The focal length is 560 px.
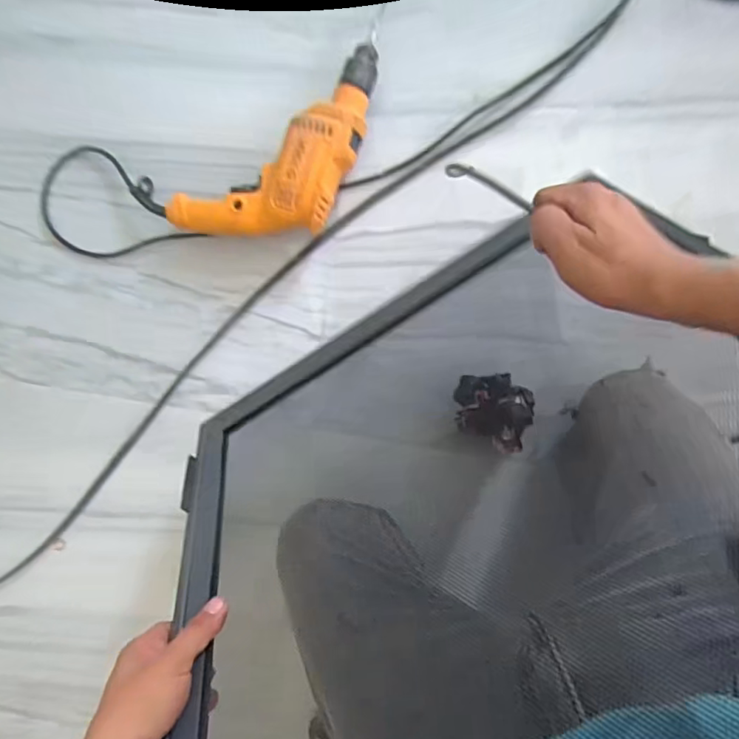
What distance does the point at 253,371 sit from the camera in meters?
0.735

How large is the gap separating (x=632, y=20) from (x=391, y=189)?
0.336m

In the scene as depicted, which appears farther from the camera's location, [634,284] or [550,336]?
[550,336]

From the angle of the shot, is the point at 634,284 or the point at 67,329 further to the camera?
the point at 67,329

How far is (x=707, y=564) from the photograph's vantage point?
0.422m

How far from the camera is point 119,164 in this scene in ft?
2.394

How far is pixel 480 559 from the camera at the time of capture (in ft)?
2.172

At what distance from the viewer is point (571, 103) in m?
0.663

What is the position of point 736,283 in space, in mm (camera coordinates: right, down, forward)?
(193, -45, 294)

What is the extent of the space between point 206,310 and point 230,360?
7.1 centimetres

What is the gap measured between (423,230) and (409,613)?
44.9 centimetres

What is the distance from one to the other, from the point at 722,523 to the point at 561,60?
536 mm

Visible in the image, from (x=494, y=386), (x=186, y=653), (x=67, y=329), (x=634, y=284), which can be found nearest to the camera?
(x=634, y=284)

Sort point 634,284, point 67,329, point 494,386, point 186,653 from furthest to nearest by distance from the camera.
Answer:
1. point 67,329
2. point 494,386
3. point 186,653
4. point 634,284

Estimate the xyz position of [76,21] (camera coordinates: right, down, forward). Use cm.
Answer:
(-39.6, -47.0, 75.7)

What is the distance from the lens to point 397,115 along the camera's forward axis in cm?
70.2

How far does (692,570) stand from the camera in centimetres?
42.4

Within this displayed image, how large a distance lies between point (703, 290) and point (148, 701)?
1.369 feet

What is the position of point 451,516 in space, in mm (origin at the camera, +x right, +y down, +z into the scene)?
(100, 178, 678)

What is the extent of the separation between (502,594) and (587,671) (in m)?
0.250

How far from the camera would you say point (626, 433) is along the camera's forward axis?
1.733 feet

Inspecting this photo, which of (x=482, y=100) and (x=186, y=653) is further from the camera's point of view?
(x=482, y=100)

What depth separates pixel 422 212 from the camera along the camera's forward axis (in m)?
0.711
